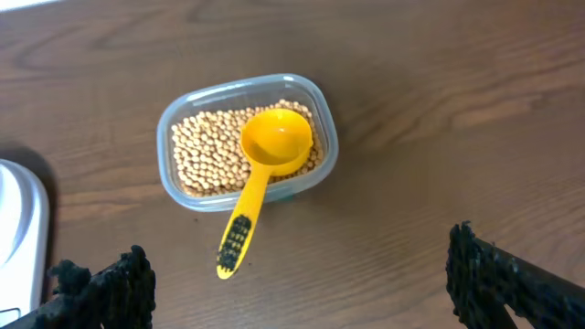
From the fingertips, the distance to the bright yellow scoop at (260, 169) comes to 162 mm.
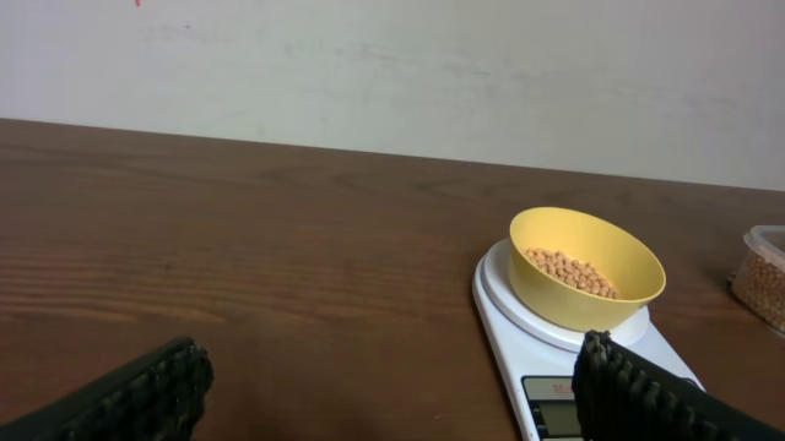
From the fingertips, the distance to the pale-yellow bowl at (577, 305) comes to 218 mm.
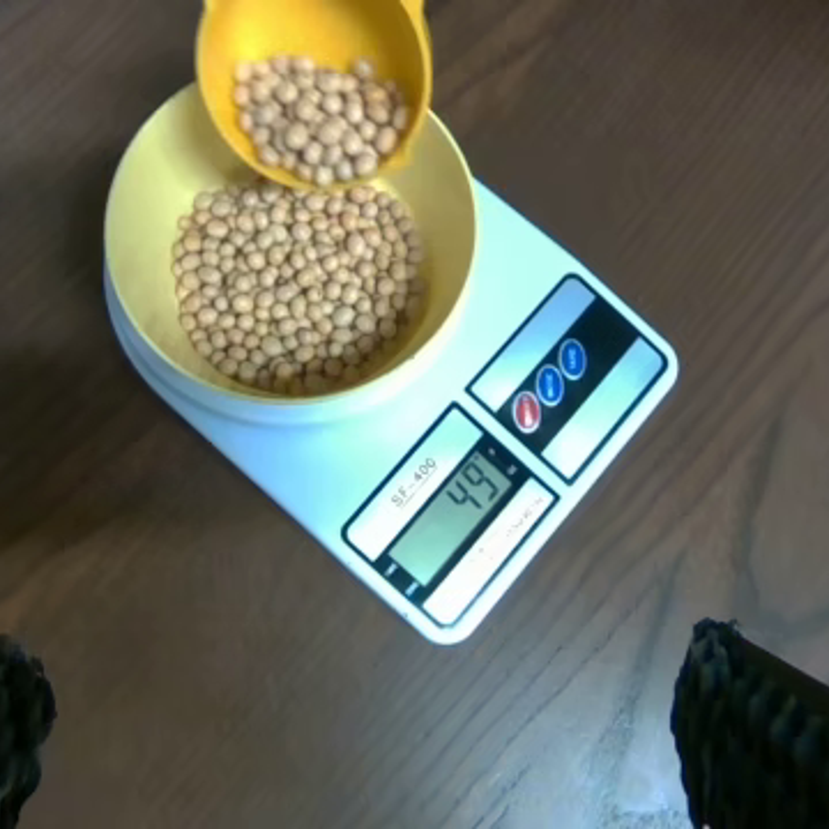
From the fingertips, the distance to the pale-yellow bowl at (141, 254) comes to 197 mm.
